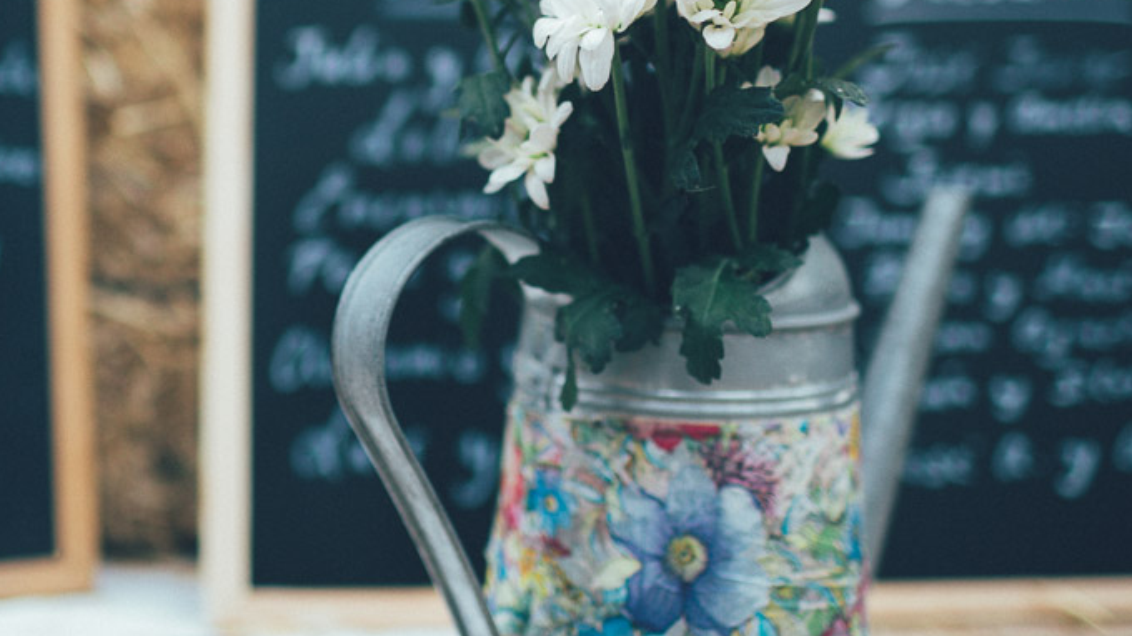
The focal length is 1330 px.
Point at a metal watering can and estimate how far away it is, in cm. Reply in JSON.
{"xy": [666, 516], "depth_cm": 50.8}
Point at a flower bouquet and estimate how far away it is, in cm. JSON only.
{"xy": [651, 37], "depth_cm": 52.3}
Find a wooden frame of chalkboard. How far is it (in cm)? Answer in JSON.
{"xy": [1069, 385], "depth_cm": 80.1}
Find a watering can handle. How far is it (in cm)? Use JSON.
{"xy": [385, 428], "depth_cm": 50.2}
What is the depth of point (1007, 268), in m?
0.810
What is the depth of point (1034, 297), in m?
0.809
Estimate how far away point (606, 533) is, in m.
0.513
